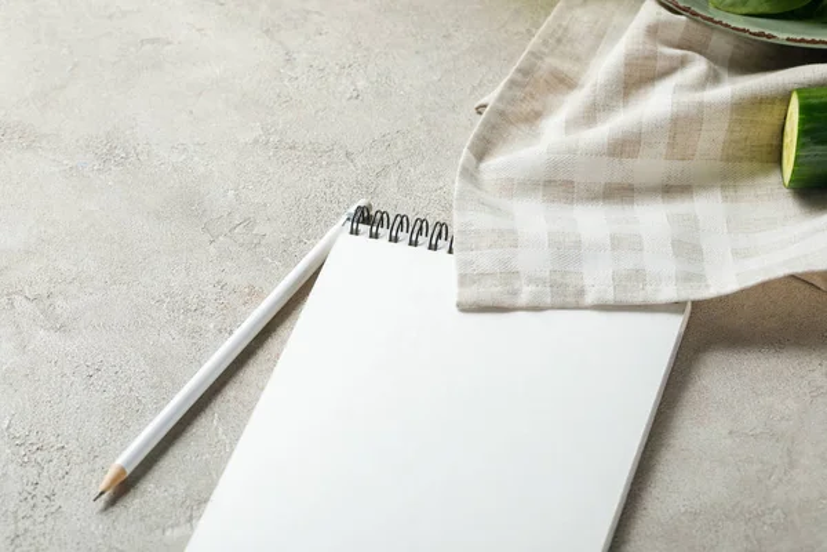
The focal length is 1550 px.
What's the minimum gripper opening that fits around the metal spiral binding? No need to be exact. 1 centimeter
